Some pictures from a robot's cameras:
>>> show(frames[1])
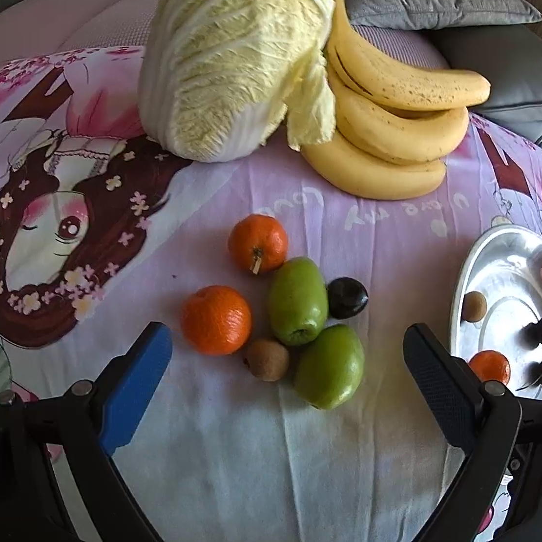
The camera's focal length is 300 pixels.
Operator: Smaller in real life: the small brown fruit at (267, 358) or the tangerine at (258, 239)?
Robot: the small brown fruit
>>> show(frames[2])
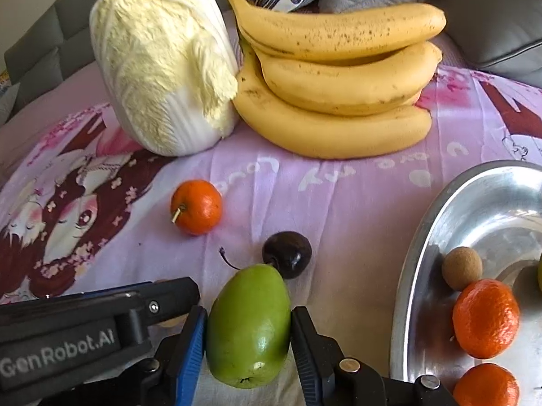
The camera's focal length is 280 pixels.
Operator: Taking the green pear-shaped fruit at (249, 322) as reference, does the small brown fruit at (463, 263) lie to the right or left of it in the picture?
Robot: right
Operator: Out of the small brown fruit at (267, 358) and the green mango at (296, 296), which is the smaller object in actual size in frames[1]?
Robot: the small brown fruit
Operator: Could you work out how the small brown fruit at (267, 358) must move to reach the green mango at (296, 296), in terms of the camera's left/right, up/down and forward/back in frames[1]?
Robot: 1.6 cm right, 3.4 cm up, 0.5 cm forward
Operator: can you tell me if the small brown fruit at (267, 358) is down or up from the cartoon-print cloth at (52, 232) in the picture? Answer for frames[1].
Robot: down
